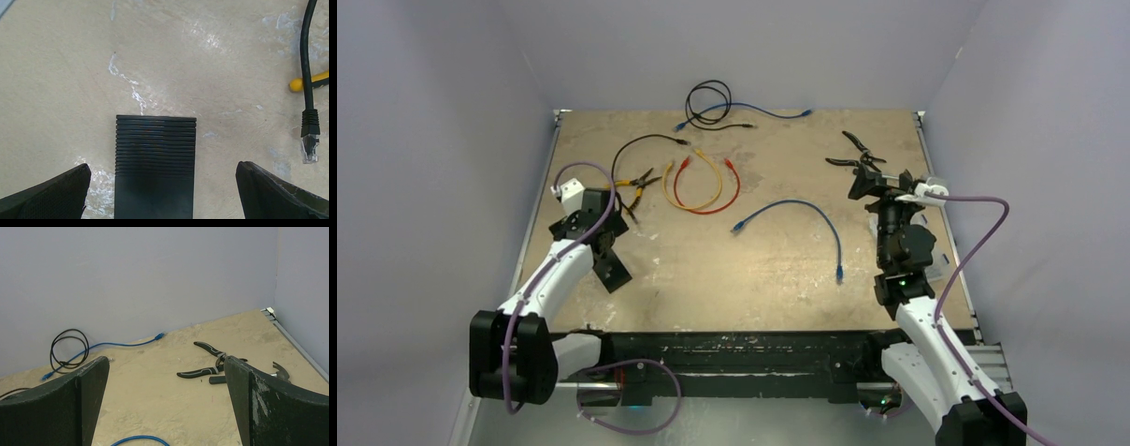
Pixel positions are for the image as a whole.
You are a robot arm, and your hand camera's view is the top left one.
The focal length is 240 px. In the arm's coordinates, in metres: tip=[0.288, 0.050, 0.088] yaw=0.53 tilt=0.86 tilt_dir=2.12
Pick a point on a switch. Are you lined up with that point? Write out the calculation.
Switch: pixel (155, 152)
Spot straight below the gripper: (170, 156)
Gap right in the picture ≈ -0.012 m
Gap up in the picture ≈ 0.003 m
Picture right, in the arm's axes = (cos(yaw), sin(yaw)) = (cos(0.53), sin(0.53)) = (0.863, 0.506)
Picture up, in the arm's axes = (-sin(yaw), cos(yaw)) = (-0.506, 0.863)
Move = gap right × picture right + gap up × picture up = -0.012 × (0.863, 0.506) + 0.003 × (-0.506, 0.863) = (-0.012, -0.003) m
New position = tip + move = (0.288, 0.050) + (-0.012, -0.003) = (0.276, 0.047) m
Length of the move = √((-0.012)² + (-0.003)²) = 0.012 m
Lined up (within 0.02 m)? 0.012 < 0.02, so yes
